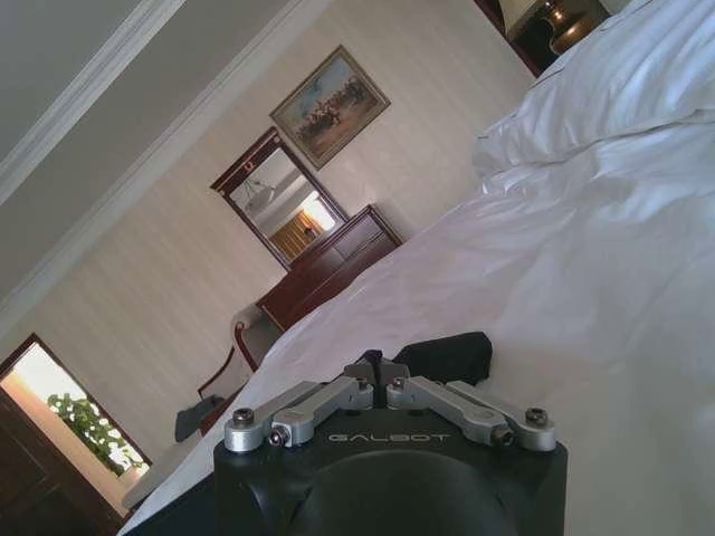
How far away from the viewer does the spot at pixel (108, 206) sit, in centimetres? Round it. 381
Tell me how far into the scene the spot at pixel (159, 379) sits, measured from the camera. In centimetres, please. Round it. 408
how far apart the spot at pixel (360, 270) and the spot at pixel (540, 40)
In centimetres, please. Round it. 211
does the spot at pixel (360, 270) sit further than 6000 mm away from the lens no
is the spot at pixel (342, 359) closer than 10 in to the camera no
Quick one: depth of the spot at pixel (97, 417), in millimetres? 4860
